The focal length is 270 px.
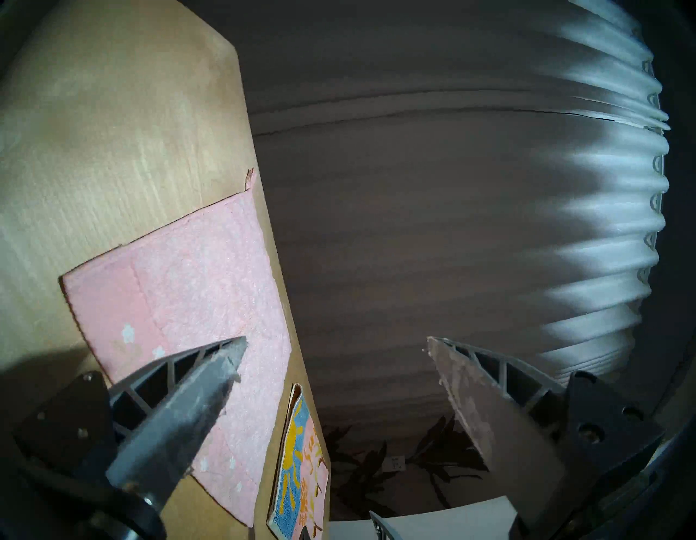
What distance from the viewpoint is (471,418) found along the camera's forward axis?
0.081m

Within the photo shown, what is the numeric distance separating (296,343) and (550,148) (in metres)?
1.273

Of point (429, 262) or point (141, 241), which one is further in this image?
point (429, 262)

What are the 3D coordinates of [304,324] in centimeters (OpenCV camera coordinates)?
(-18.3, 26.5, 124.9)

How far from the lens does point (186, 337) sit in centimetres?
22.1

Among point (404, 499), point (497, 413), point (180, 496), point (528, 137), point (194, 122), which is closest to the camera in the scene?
point (497, 413)

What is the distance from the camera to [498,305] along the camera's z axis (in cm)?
125.3

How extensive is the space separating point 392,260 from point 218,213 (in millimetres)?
916

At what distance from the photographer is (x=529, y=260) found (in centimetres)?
117.9

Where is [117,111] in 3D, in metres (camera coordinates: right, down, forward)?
(-0.166, -0.116, 0.158)

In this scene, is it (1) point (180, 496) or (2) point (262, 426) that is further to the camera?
(2) point (262, 426)

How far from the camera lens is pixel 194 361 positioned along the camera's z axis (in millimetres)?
85

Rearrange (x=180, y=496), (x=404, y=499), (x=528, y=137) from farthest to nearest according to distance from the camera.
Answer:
(x=404, y=499) → (x=528, y=137) → (x=180, y=496)

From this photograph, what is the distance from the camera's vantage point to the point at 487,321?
127.8 cm

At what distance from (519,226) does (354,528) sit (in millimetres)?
1399

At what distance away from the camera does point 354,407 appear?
4.754ft

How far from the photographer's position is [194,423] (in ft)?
0.242

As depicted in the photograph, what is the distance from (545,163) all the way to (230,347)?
138.6cm

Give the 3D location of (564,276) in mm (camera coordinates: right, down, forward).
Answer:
(1141, 44, 1225)

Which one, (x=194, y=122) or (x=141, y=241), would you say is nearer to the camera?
(x=141, y=241)

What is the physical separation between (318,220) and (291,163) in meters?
0.242

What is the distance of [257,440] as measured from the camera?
32.8 centimetres

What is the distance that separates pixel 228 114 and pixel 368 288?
928 mm
